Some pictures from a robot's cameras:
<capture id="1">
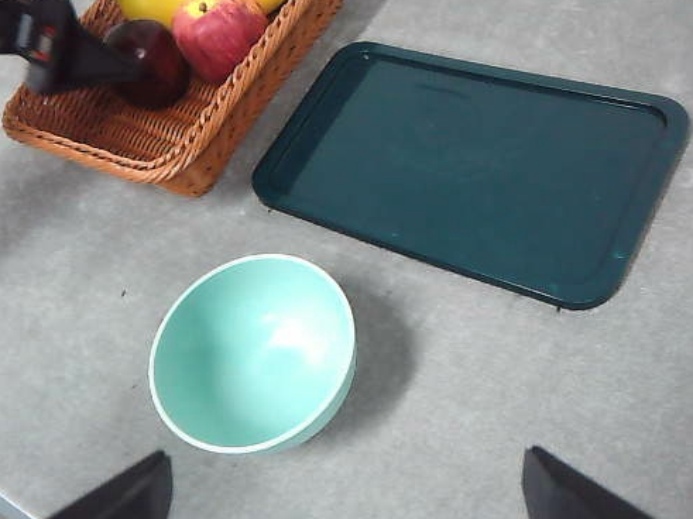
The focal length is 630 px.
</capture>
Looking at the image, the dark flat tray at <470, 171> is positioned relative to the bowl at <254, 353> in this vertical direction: up.
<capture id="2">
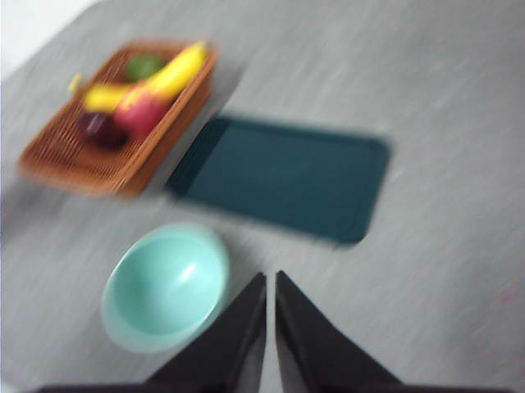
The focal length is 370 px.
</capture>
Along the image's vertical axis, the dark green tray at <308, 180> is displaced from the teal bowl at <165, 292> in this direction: up.
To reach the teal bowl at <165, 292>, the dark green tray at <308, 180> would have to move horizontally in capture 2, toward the left.
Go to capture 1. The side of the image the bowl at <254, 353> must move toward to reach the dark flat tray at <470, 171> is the right.
